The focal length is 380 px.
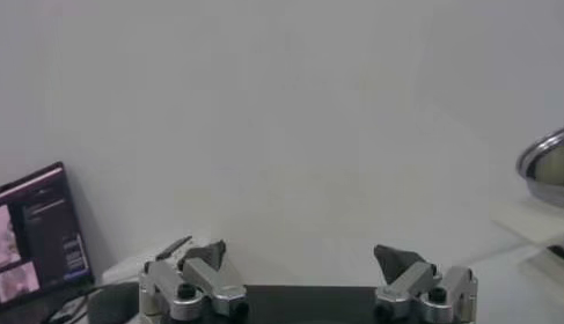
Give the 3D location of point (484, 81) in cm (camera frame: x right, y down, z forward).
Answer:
(33.3, -13.2, 61.5)

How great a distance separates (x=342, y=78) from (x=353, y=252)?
1.029ft

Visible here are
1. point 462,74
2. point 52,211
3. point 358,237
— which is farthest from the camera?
point 52,211

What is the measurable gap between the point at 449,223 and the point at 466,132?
16.1 centimetres

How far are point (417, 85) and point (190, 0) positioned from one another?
421 millimetres

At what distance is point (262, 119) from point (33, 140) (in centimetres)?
47.2

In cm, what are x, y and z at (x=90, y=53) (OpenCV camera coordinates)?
(-36.0, -20.4, 71.5)

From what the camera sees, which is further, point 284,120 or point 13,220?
point 13,220

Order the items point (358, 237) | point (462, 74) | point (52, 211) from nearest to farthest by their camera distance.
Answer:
point (462, 74)
point (358, 237)
point (52, 211)

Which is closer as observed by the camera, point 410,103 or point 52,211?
point 410,103

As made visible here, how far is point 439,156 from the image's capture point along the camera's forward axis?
646mm

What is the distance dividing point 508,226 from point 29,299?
854mm

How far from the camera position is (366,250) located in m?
0.691

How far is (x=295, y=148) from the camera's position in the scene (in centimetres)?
68.2

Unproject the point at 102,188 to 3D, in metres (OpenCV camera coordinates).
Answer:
(-0.354, 0.051, 0.755)

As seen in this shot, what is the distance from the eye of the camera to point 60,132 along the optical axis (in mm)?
750

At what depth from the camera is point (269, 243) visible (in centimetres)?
71.8

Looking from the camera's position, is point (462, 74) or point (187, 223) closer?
point (462, 74)

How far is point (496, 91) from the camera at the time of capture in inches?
24.19

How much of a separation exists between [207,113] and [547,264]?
54.7 centimetres

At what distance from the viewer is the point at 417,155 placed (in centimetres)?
65.1

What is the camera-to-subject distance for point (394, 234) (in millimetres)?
679

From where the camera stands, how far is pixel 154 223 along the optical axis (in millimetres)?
749
